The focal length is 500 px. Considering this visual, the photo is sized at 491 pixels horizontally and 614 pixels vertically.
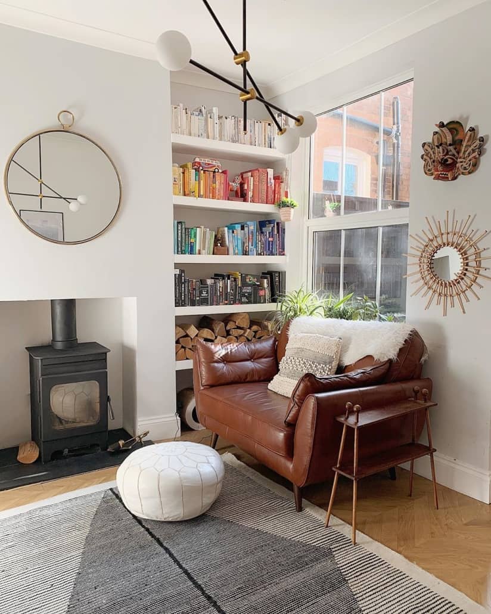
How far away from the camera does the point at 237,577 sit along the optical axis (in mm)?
2049

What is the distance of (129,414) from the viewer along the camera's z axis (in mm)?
3773

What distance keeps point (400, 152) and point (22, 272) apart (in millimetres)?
2564

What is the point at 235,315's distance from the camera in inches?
164

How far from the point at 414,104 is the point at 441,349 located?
151cm

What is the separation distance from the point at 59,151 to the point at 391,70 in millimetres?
2194

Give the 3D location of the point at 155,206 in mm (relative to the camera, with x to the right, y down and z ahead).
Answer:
(-639, -711, 3547)

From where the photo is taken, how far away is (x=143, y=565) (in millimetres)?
2127

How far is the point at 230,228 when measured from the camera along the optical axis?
4090 millimetres

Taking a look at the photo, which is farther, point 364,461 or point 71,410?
point 71,410

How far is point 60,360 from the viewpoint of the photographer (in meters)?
3.20

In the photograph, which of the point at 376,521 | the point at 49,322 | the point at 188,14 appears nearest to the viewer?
the point at 376,521

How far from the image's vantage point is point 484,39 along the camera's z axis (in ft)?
8.82

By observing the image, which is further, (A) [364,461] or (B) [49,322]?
(B) [49,322]

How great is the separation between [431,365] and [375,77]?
76.9 inches

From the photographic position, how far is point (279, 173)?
434 cm

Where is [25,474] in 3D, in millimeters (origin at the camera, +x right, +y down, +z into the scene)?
(-1337, 1015, 3041)

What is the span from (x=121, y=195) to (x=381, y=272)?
1865 mm

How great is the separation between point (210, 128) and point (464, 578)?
3.26m

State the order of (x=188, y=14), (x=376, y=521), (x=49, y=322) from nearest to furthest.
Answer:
(x=376, y=521) → (x=188, y=14) → (x=49, y=322)

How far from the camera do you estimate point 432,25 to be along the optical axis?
2.95m

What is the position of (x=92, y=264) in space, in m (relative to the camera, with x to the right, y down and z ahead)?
(-1.02, -0.28, 3.33)

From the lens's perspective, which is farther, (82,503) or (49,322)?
(49,322)
